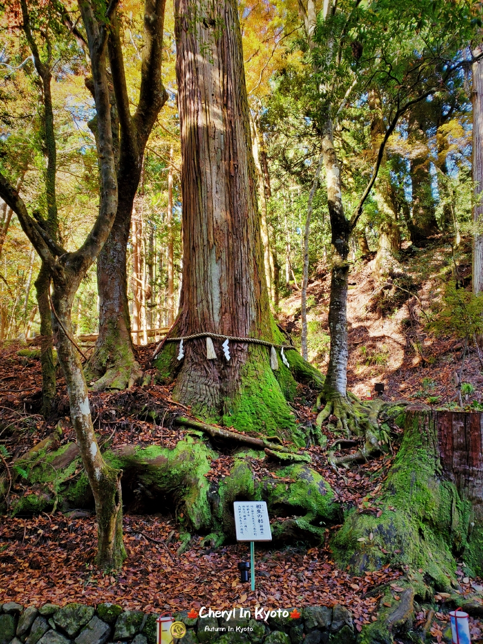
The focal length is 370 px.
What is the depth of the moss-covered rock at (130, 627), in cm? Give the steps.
Opposite edges: (114, 625), (141, 624)
Actual size ≈ 17.5 cm
Apparent size = √((141 - 114)² + (625 - 624)²) = 27 px
Distance = focal length × actual size / apparent size = 370 × 17.5 / 27 = 239.8 cm
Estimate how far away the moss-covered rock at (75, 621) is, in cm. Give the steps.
Opposite edges: (93, 607), (66, 634)
Actual size ≈ 24.9 cm
Apparent size = √((93 - 66)² + (634 - 607)²) = 38 px
Distance = focal length × actual size / apparent size = 370 × 24.9 / 38 = 242.4 cm
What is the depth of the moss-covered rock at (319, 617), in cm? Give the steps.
Opposite edges: (303, 617), (331, 617)
Actual size ≈ 18.7 cm
Apparent size = 331 - 303 = 28 px
Distance = focal length × actual size / apparent size = 370 × 18.7 / 28 = 247.1 cm
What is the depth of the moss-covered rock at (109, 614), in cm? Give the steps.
Opposite edges: (96, 610), (122, 610)
Actual size ≈ 17.5 cm
Apparent size = 122 - 96 = 26 px
Distance = focal length × actual size / apparent size = 370 × 17.5 / 26 = 249.0 cm
